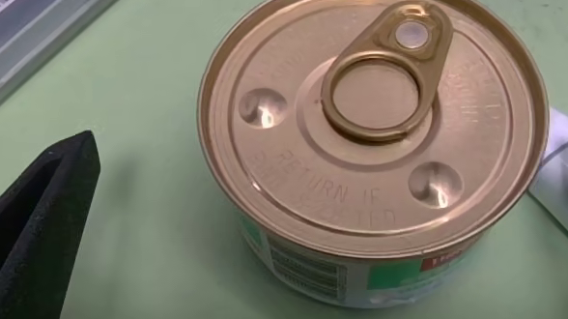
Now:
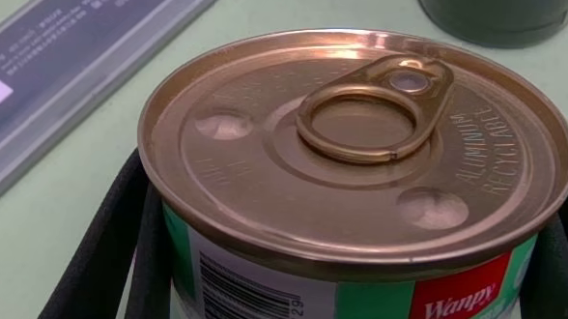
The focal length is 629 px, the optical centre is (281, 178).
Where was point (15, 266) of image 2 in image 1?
[52, 128]
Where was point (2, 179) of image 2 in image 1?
[38, 52]
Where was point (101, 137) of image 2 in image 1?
[127, 20]
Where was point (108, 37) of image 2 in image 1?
out of view
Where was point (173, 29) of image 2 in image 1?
out of view
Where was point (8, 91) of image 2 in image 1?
out of view
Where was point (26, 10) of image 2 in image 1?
out of view
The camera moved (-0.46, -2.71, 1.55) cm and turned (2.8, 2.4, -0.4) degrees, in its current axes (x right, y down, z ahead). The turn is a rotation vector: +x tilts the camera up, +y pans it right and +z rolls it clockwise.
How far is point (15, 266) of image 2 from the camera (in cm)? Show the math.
In image 1: (52, 128)
Lens distortion: small
Without the rotation = (52, 128) rotated by (-2.8, -2.4, 0.4) degrees = (23, 157)
Shift in y = 157 - 266 = -109 px
Pixels from centre = 157 - 178 = -21 px
Depth = (focal length * move down - pixels from centre * move ahead) / shift = (629 * (-2.71) - (-21) * 1.55) / (-109) = (-1704.59 - (-32.55)) / (-109) = -1672.04 / (-109) = 15.3 cm
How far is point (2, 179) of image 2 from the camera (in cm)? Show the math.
In image 1: (38, 52)
Lens distortion: small
Without the rotation = (38, 52) rotated by (-2.8, -2.4, 0.4) degrees = (10, 80)
Shift in y = 80 - 179 = -99 px
Pixels from centre = 80 - 178 = -98 px
Depth = (focal length * move down - pixels from centre * move ahead) / shift = (629 * (-2.71) - (-98) * 1.55) / (-99) = (-1704.59 - (-151.9)) / (-99) = -1552.69 / (-99) = 15.7 cm
